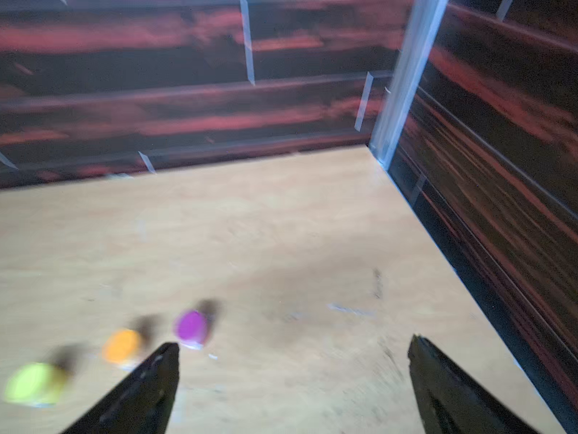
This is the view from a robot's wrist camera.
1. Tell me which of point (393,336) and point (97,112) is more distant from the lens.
point (97,112)
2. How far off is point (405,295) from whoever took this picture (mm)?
342
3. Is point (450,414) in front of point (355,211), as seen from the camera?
yes
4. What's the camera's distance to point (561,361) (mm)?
273
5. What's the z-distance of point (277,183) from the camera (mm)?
488
